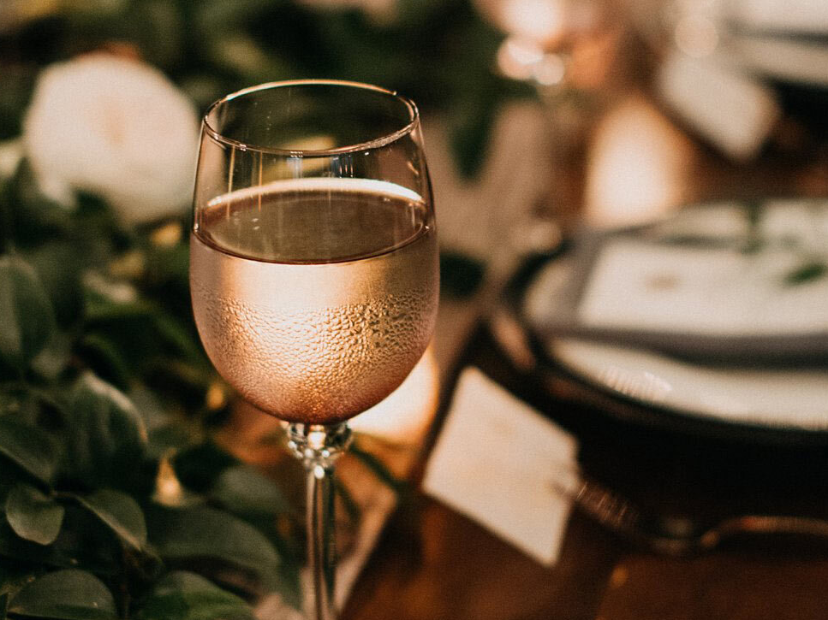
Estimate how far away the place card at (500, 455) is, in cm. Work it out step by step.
Edge pixels: (466, 368), (551, 565)
Physical size ≈ 10.8 cm
Size in pixels = √((551 − 466)² + (565 − 368)²) = 215 px
Focal length ≈ 1920 px
Distance = focal length × physical size ÷ size in pixels = 1920 × 10.8 ÷ 215 = 96.4 cm
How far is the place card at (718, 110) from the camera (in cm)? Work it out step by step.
Edge pixels: (662, 63), (769, 136)
Physical size ≈ 10.1 cm
Size in pixels = √((769 − 662)² + (136 − 63)²) = 130 px
Distance = focal length × physical size ÷ size in pixels = 1920 × 10.1 ÷ 130 = 149.2 cm
